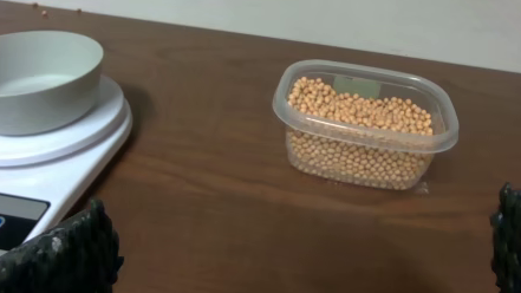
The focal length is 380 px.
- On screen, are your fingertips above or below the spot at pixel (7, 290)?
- Above
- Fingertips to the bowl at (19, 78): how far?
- 376 mm
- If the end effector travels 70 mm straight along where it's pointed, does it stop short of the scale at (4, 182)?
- Yes
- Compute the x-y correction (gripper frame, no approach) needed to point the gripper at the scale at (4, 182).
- Left 218 mm, down 103 mm
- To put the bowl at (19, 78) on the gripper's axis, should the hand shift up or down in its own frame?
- Down
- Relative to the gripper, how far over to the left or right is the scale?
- Left 218 mm
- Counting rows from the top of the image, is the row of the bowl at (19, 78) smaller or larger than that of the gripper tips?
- Smaller
